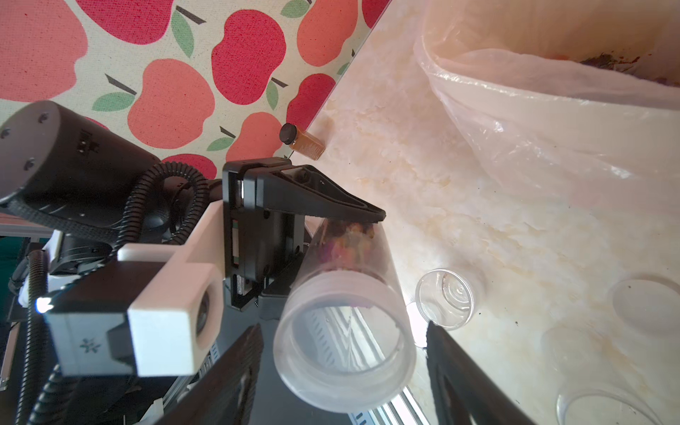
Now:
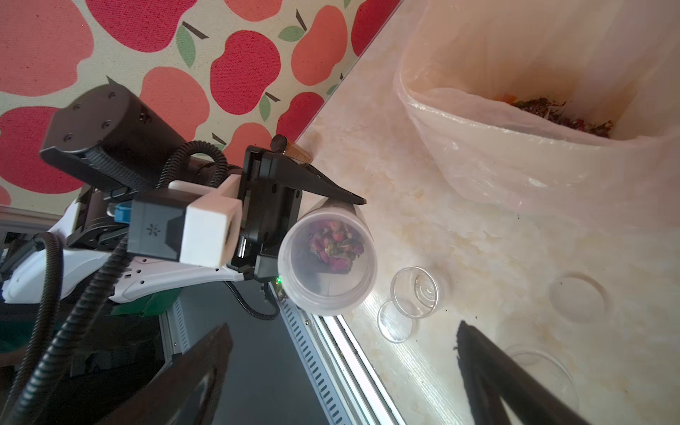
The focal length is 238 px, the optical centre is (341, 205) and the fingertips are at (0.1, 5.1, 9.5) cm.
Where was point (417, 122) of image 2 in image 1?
[446, 98]
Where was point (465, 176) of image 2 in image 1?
[511, 164]
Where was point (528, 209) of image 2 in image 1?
[591, 199]
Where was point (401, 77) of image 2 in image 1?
[425, 41]
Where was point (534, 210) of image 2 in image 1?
[599, 200]
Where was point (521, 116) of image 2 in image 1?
[606, 79]
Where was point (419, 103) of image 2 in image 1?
[450, 74]
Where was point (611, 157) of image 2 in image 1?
out of view
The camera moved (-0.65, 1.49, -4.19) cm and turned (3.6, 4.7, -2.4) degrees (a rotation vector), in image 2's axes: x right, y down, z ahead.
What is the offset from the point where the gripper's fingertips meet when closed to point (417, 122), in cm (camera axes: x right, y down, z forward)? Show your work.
Match in image 1: (446, 98)
Lens distortion: small
With the camera's turn undone = (446, 98) rotated by (-3.6, -4.7, 2.4) degrees = (425, 122)
Shift in x = 425 - 417 = 8 px, too small to triangulate
Depth ≈ 24.4 cm
Right of the camera ≈ 7.8 cm
Down from the camera ≈ -8.0 cm
Offset = (right, down, depth) - fingertips = (7.8, -8.0, 24.4) - (0.1, 5.1, 9.5) = (7.7, -13.1, 14.9) cm
Between the fingers? no
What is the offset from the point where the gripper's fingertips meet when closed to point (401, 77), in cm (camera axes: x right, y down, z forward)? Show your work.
Match in image 1: (425, 41)
Lens distortion: small
With the camera's turn undone = (425, 41) rotated by (-3.6, -4.7, 2.4) degrees = (407, 69)
Shift in y = 69 - 77 = -8 px, too small to triangulate
Depth ≈ 23.0 cm
Right of the camera ≈ 5.8 cm
Down from the camera ≈ -11.5 cm
Offset = (right, down, depth) - fingertips = (5.8, -11.5, 23.0) - (0.1, 5.1, 9.5) = (5.7, -16.6, 13.5) cm
Between the fingers? no
